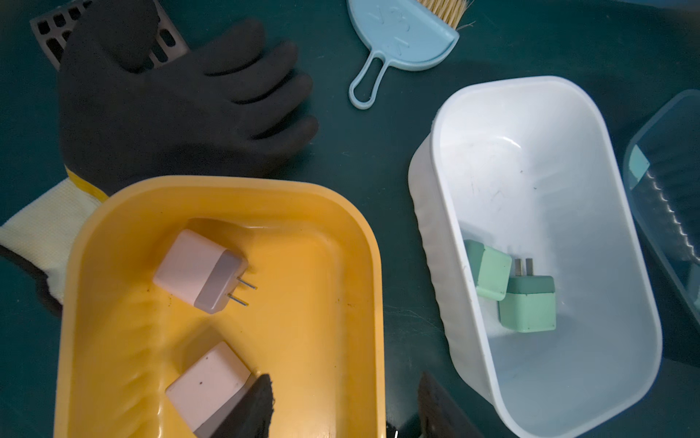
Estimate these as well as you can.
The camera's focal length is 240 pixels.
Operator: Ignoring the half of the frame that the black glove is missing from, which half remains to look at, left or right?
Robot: Left
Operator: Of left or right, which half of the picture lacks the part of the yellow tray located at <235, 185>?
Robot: Right
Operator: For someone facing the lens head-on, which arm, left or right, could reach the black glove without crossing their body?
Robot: Right
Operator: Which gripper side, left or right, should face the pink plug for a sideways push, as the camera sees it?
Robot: Left
